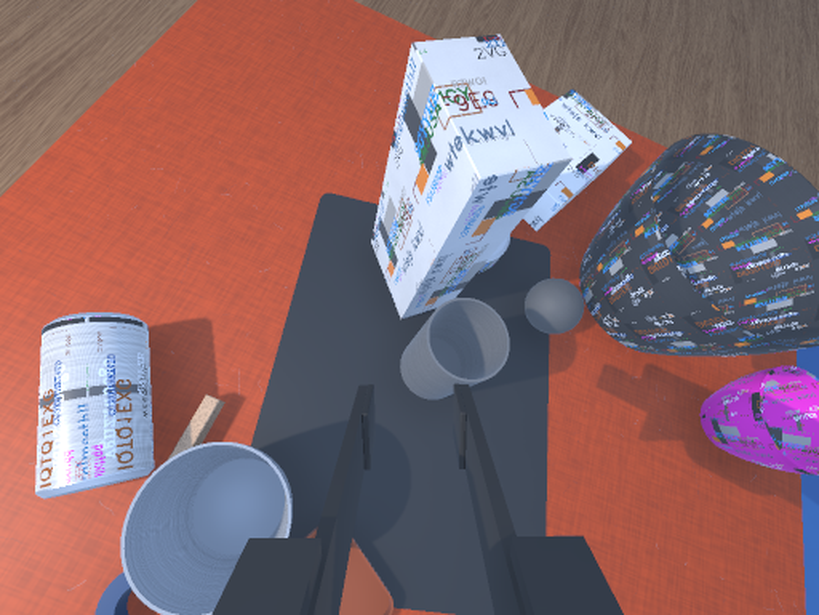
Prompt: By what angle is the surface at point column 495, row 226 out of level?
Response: 90 degrees

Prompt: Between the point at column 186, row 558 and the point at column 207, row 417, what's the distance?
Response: 0.10 meters

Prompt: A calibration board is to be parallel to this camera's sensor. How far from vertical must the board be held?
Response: 67 degrees

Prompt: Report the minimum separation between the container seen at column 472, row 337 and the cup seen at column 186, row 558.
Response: 0.12 meters

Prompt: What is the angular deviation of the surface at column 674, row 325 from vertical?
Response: 8 degrees

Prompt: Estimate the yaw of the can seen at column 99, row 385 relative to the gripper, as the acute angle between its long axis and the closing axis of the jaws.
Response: 77 degrees

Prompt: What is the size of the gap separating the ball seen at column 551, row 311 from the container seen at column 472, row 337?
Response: 0.08 meters

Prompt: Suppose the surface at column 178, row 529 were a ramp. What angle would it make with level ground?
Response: 80 degrees

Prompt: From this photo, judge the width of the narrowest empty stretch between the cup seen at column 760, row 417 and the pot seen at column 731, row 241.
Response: 0.02 meters

